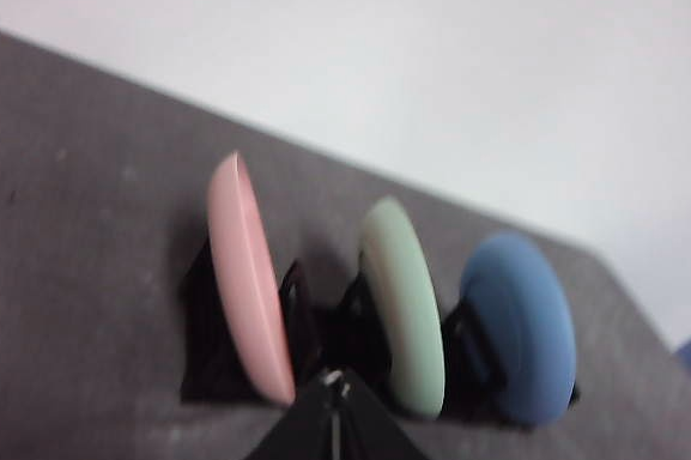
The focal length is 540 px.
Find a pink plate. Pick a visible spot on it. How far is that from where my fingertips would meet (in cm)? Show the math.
Where the fingertips would meet: at (340, 389), depth: about 12.3 cm
Pink plate: at (243, 264), depth: about 33.4 cm
Forward = object depth - fingertip depth = 33.4 - 12.3 = 21.1 cm
Right of the fingertips: about -5.8 cm
Down from the fingertips: about -2.6 cm
Total distance = sqrt(forward^2 + right^2 + down^2) = sqrt(21.1^2 + (-5.8)^2 + (-2.6)^2) = 22.0 cm
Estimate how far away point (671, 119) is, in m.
0.921
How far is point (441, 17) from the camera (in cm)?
71.4
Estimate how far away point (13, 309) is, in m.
0.400
